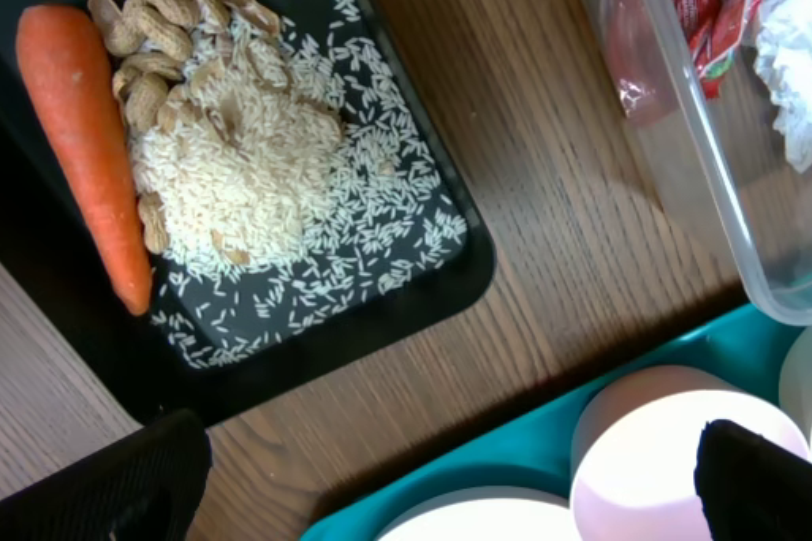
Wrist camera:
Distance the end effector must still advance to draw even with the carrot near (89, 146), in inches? 5
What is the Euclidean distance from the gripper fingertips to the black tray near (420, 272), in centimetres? 17
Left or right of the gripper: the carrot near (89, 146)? left
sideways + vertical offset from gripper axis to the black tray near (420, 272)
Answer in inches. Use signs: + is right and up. (-1, -2)
